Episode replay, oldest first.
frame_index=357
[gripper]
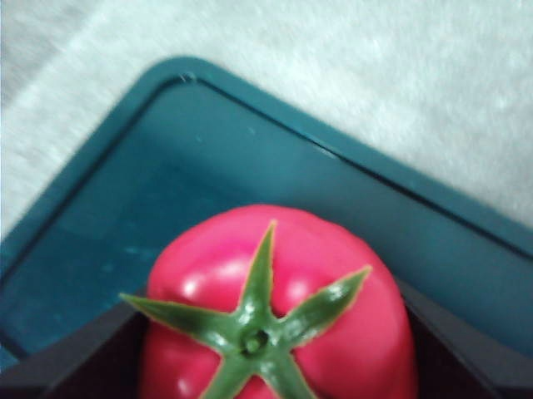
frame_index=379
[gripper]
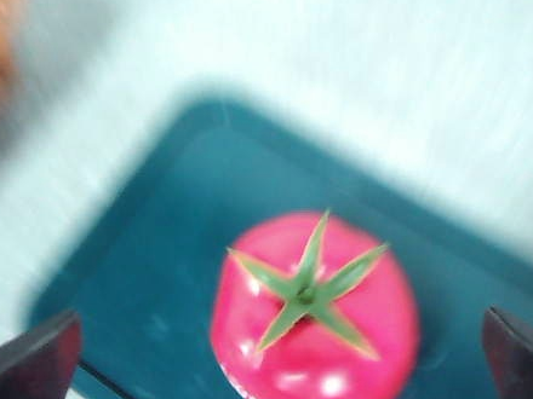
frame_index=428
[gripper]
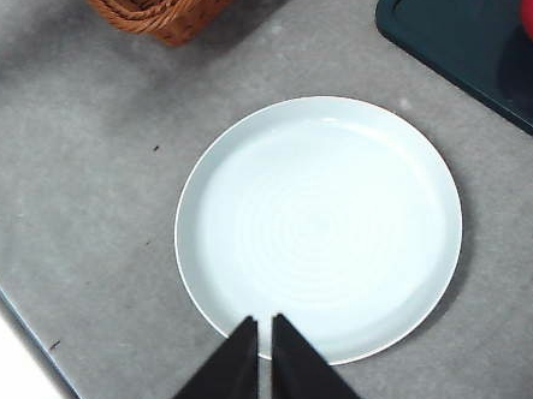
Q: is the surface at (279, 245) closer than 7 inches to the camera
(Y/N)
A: N.
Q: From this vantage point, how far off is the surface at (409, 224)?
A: 13.9 inches.
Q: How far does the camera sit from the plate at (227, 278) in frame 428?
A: 14.2 inches.
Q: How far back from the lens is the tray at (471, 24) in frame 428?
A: 15.9 inches.
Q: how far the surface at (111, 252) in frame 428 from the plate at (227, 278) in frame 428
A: 3.6 inches.
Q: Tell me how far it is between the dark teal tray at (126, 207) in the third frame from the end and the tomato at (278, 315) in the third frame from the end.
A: 4.3 inches.
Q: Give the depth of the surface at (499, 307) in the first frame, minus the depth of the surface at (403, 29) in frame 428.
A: -10.4 inches.
